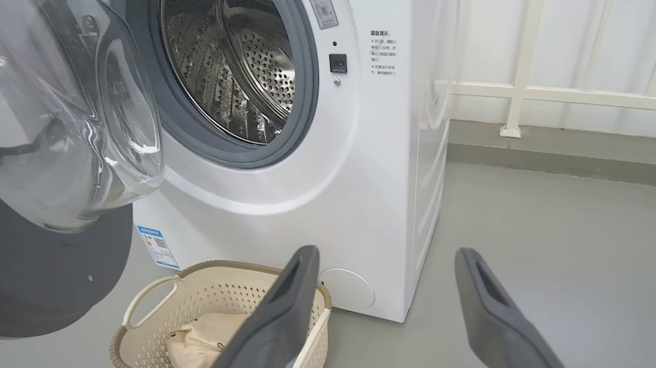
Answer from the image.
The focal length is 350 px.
the spot at (521, 105) observed depth:
107 centimeters
direct distance the spot at (642, 283)–the spot at (42, 314):
92 centimeters
viewer distance to the spot at (464, 27):
107 centimeters
sensor-to-spot at (642, 283) distance:
61 centimeters
range to the spot at (438, 206):
82 centimeters
true distance the spot at (464, 27) to the spot at (438, 206):
62 centimeters
the spot at (42, 314)/the spot at (188, 125) closer to camera:
The spot at (42, 314)
